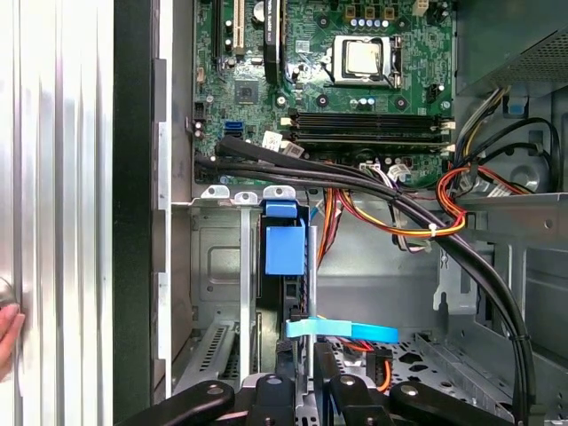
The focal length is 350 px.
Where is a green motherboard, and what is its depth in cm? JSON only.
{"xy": [233, 90], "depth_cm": 32.7}
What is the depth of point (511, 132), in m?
0.345
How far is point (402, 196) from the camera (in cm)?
27.0
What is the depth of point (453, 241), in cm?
25.0
